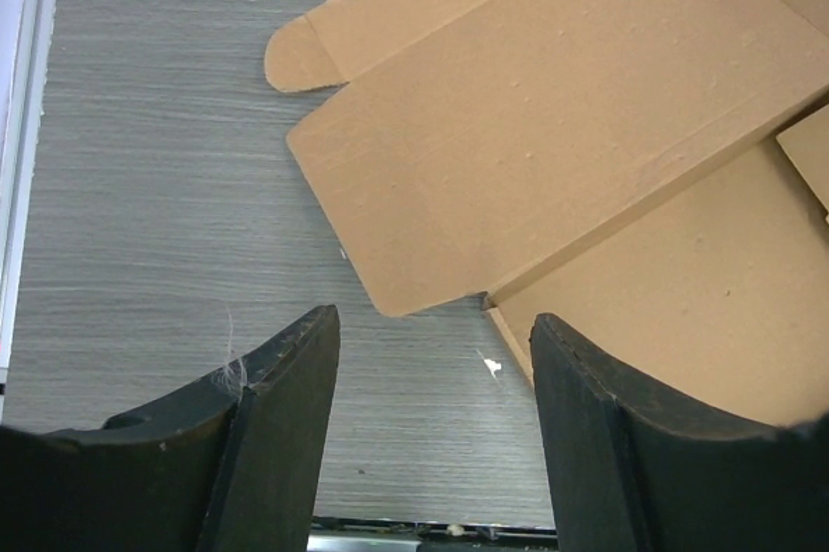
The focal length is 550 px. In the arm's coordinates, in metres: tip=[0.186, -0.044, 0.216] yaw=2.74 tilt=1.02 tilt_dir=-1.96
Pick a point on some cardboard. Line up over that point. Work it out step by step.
Cardboard: pixel (556, 75)
Going straight down, the gripper lands at: (439, 323)
Gap right in the image ≈ 0.077 m
Gap up in the image ≈ 0.165 m
Image right, in the arm's axes = (cos(yaw), sin(yaw)) = (cos(2.74), sin(2.74)) = (-0.920, 0.391)
Image up, in the arm's axes = (-sin(yaw), cos(yaw)) = (-0.391, -0.920)
Move = gap right × image right + gap up × image up = 0.077 × (-0.920, 0.391) + 0.165 × (-0.391, -0.920) = (-0.135, -0.122) m
Goal = tip + move = (0.186, -0.044) + (-0.135, -0.122) = (0.051, -0.166) m
Distance to move = √((-0.135)² + (-0.122)²) = 0.182 m
Lined up already (within 0.02 m)? 0.182 ≥ 0.02, so no
